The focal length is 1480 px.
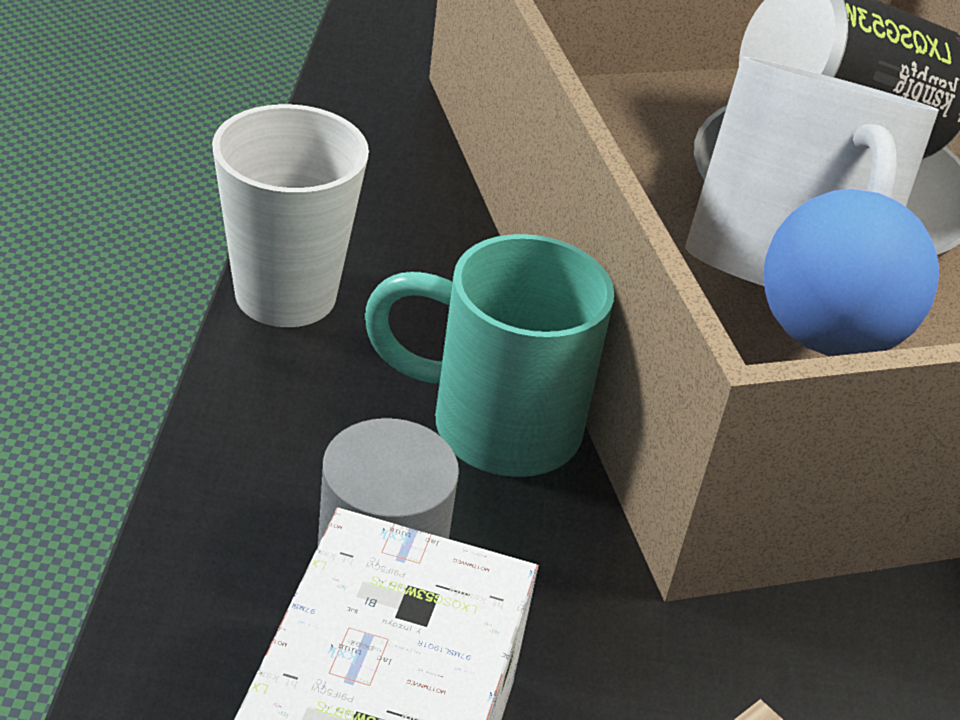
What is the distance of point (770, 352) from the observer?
0.719m

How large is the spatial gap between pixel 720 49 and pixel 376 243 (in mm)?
287

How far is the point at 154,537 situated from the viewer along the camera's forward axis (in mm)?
593

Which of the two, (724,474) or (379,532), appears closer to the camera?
(379,532)

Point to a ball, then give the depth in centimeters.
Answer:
(851, 273), 54.9 centimeters

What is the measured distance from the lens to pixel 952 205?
0.796m

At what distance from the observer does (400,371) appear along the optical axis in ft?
2.148

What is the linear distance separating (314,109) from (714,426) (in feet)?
0.851

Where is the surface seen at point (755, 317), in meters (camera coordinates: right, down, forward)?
(0.138, -0.021, 0.738)

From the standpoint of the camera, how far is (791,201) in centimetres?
64.0

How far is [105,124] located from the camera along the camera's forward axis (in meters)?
2.264

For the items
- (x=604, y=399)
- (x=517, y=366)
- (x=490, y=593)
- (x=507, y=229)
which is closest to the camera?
(x=490, y=593)

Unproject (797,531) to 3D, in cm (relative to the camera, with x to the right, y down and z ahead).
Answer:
(12.7, 6.9, 59.0)

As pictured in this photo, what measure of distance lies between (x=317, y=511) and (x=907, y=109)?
30.3cm

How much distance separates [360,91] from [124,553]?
36.6cm

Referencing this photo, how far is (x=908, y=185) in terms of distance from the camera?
0.655 meters

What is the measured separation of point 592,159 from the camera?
630 mm

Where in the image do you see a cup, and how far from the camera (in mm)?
(288, 224), 647 mm

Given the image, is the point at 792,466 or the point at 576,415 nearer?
the point at 792,466
